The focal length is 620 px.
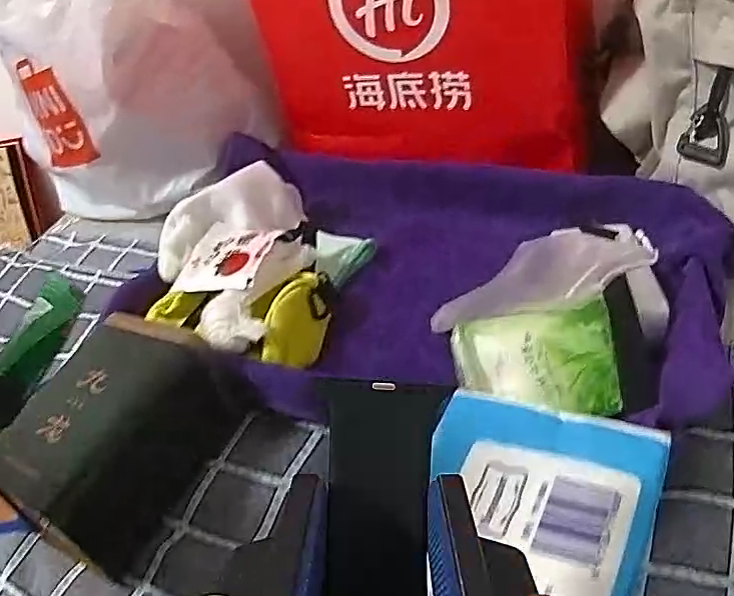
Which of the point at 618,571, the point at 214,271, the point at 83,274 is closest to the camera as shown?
the point at 618,571

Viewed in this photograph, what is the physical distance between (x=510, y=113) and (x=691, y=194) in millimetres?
130

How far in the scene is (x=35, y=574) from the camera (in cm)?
26.9

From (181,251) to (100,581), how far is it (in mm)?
215

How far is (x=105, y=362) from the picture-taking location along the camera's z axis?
29.4 centimetres

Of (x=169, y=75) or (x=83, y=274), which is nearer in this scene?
(x=169, y=75)

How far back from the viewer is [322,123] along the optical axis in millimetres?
467

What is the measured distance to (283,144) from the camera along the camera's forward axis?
51.1 cm

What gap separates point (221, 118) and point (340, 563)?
429mm

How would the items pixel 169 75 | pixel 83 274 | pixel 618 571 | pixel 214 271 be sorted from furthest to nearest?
pixel 83 274, pixel 169 75, pixel 214 271, pixel 618 571

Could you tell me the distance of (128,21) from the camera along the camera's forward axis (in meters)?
0.40

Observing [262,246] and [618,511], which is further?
[262,246]

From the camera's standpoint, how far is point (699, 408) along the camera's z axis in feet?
0.77

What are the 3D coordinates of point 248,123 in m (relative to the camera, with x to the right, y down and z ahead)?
(-0.097, -0.145, 0.489)

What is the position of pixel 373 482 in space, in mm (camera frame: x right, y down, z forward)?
(1, 36, 118)

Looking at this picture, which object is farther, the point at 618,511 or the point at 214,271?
the point at 214,271

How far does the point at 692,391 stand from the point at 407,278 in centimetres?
19.5

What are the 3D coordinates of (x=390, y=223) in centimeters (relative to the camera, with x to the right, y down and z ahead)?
(1.6, -5.4, 44.1)

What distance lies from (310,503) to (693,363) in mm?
225

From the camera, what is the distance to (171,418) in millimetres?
281

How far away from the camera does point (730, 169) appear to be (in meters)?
0.33

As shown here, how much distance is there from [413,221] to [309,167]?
0.10m

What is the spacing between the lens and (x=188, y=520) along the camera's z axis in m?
0.28
